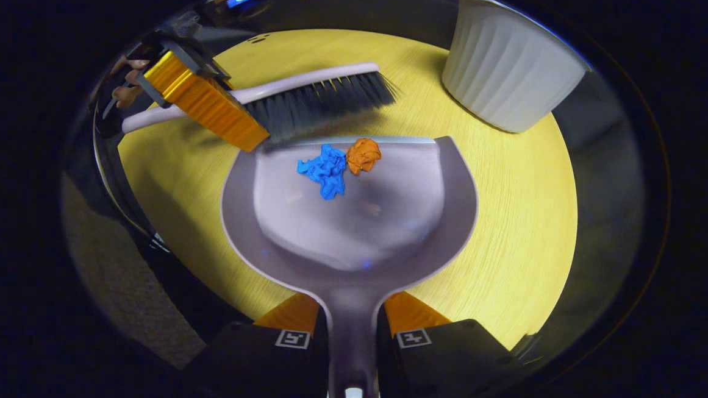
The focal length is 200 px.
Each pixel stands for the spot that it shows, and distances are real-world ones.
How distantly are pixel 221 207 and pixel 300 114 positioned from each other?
0.354 feet

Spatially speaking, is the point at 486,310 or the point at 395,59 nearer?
the point at 486,310

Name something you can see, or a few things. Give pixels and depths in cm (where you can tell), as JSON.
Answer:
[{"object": "blue paper ball", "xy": [324, 170], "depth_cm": 18.1}, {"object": "broom", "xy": [300, 99], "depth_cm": 13.7}, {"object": "orange paper ball", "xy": [363, 155], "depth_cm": 17.8}, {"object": "round yellow wood-grain table", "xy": [507, 230], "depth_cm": 16.1}, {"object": "pale lilac dustpan", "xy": [410, 230], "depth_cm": 16.8}, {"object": "white ribbed bin", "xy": [507, 78]}]

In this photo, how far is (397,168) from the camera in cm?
18.7

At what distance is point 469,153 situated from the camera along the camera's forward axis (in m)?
0.198

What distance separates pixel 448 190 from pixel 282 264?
166 mm

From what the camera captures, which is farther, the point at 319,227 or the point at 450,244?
the point at 319,227

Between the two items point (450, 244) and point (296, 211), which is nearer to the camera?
point (450, 244)

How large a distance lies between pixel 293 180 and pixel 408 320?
0.167m

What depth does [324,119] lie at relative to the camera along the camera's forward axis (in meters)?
0.152

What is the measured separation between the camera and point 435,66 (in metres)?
0.276

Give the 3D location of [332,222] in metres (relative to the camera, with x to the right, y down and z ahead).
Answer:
(-0.019, 0.024, 0.173)

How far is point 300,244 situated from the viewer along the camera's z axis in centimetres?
16.5

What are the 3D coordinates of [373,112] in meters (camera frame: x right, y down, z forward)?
(0.025, -0.123, 0.222)

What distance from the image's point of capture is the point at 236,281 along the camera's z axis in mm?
152

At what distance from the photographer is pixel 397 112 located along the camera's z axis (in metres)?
0.221

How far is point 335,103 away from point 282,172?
94 millimetres

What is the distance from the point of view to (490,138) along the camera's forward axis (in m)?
0.206
